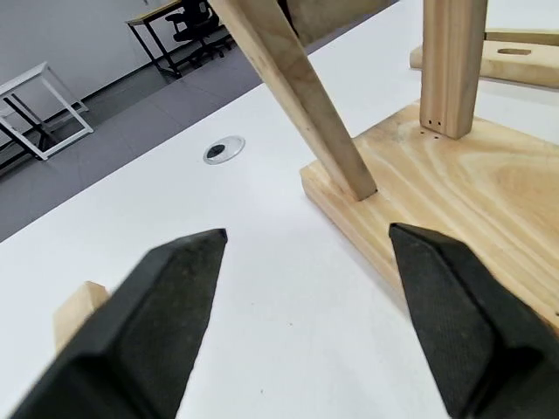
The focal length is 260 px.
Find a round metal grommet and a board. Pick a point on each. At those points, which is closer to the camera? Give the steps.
Round metal grommet: pixel (228, 147), depth ≈ 35.4 cm
Board: pixel (482, 188), depth ≈ 16.5 cm
Comparison: 16.5 < 35.4
Closer to the camera: board
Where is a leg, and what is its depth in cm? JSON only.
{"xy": [452, 24], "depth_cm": 15.7}
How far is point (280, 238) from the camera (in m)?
0.223
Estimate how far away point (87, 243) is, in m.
0.306
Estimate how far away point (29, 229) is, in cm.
36.6
